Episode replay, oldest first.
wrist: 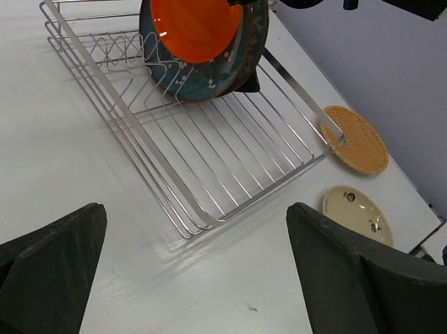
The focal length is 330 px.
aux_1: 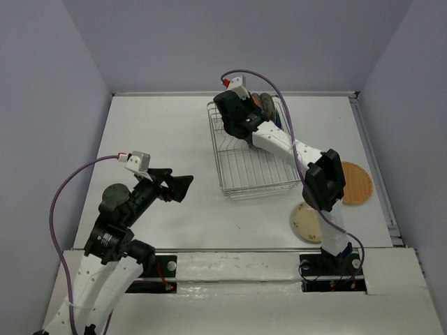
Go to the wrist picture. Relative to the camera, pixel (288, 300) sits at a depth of 44.8 cm.
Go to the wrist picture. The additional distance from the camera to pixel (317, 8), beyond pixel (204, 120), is 33.7 cm.
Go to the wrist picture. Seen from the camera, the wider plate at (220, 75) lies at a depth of 47.8 cm.
